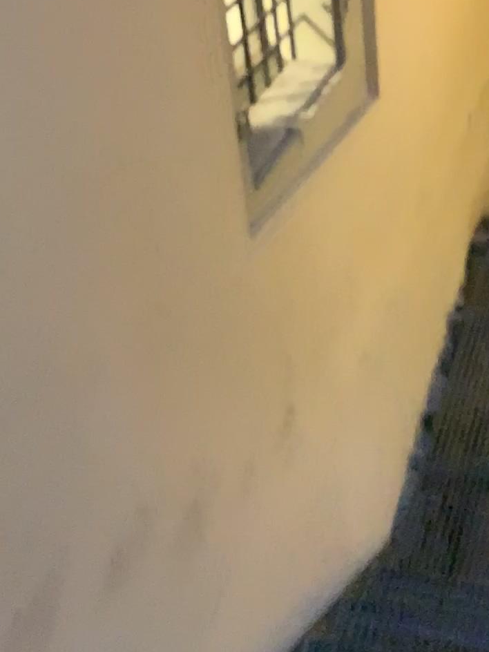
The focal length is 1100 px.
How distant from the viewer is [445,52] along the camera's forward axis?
4.41 meters

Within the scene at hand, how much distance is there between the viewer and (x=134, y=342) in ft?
7.12

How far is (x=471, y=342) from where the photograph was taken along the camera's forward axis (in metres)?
4.79

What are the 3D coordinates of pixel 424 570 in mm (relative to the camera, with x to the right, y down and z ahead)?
(593, 797, 3670)

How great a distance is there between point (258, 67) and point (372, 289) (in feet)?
3.33

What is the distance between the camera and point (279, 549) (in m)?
3.18

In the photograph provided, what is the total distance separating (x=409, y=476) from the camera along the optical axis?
429 cm

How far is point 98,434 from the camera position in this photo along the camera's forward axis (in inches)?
82.0

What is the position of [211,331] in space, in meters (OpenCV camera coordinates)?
(-0.07, 0.01, 2.58)

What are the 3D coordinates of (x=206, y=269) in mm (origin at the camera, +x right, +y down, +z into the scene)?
(-85, -129, 2511)

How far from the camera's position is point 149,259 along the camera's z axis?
2191 mm

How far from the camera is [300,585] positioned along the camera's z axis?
3.35 m

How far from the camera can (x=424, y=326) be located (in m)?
4.61
